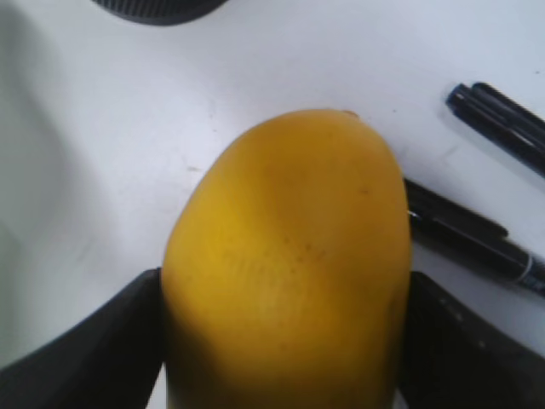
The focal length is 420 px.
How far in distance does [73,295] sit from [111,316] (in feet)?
0.23

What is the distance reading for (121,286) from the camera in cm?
14.9

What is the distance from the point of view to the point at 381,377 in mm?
85

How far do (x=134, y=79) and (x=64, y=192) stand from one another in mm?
47

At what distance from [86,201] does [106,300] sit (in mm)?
36

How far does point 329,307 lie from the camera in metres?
0.08

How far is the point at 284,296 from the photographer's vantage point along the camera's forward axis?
0.257ft

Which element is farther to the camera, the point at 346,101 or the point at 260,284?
the point at 346,101

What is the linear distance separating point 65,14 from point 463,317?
0.16 meters

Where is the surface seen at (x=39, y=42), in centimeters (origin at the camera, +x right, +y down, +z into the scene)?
(-8.4, -5.3, 15.2)

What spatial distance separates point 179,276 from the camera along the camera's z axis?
0.09 m

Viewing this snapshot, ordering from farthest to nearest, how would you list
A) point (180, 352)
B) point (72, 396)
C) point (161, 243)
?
point (161, 243), point (180, 352), point (72, 396)

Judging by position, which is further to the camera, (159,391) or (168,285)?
(159,391)

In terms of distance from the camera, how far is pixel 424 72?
138mm

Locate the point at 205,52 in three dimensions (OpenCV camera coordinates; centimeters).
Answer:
(-2.3, -4.7, 14.6)

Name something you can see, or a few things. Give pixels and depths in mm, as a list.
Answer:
- mango [289, 256]: 80 mm

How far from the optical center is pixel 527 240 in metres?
0.14

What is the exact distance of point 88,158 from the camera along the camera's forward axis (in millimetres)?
150
